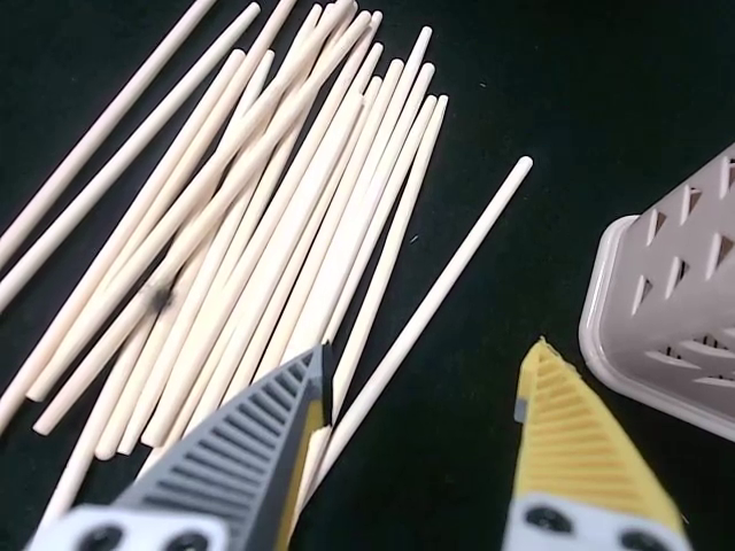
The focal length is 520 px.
The 3D distance between point column 91, row 466 and point column 567, row 127 comes to 21.5 centimeters.
Point column 283, row 434 has a depth from the camera of 9.5 centimeters.
The depth of point column 380, row 67 is 21.8 centimeters.
Between point column 730, row 243 and point column 567, row 127, the one closer to the camera is point column 730, row 243.
